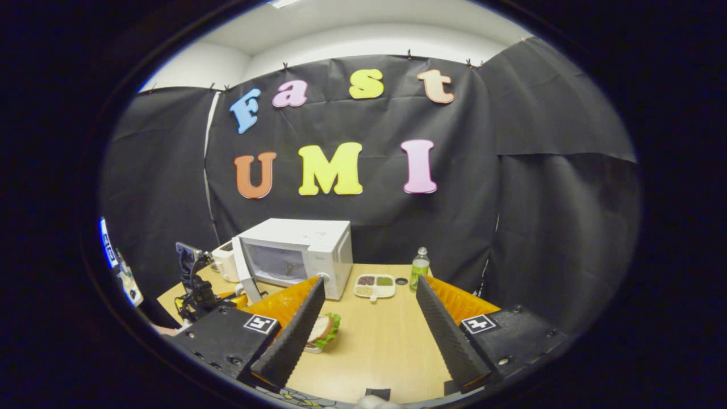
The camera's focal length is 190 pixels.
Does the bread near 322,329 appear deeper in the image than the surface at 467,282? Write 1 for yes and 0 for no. 0
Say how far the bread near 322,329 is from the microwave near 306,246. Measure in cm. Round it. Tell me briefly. As the crow flies, the bread near 322,329 to the microwave near 306,246 is 30 centimetres.
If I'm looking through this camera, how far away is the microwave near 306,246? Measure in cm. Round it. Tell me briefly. Looking through the camera, the microwave near 306,246 is about 56 centimetres away.
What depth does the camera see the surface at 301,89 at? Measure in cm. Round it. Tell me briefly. In camera coordinates, the surface at 301,89 has a depth of 86 centimetres.
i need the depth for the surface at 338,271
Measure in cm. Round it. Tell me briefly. Seen from the camera, the surface at 338,271 lies at a depth of 59 centimetres.
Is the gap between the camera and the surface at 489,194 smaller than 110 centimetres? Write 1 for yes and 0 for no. 1
